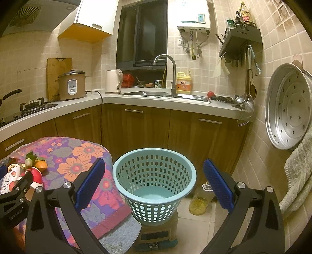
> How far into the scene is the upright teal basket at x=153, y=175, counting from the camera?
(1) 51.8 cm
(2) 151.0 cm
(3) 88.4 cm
(1) 51.8 cm
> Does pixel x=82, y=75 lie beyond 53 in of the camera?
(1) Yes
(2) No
(2) No
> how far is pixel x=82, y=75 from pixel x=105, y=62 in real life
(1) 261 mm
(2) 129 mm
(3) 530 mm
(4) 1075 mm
(3) 530 mm
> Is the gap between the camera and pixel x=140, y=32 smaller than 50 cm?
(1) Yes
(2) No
(2) No
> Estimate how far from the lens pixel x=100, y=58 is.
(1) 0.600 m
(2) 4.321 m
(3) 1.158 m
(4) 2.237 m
(3) 1.158 m
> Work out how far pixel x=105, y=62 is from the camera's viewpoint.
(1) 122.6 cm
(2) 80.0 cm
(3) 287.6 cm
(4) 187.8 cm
(1) 122.6 cm
